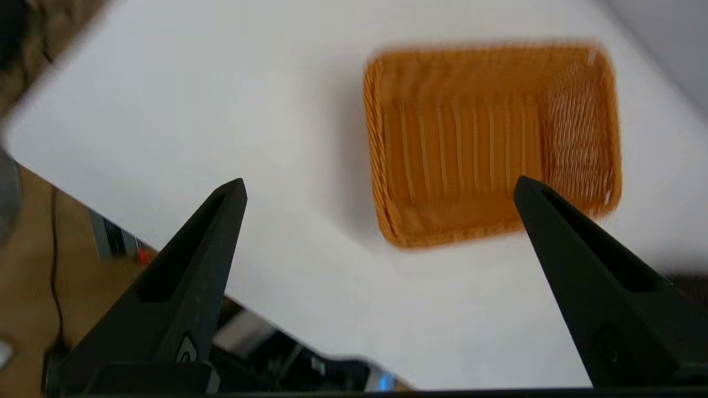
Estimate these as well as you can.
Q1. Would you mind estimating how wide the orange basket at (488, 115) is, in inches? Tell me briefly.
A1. Width-wise, the orange basket at (488, 115) comes in at 7.5 in.

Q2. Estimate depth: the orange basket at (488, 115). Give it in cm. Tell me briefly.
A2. The z-distance from the camera to the orange basket at (488, 115) is 45.2 cm.

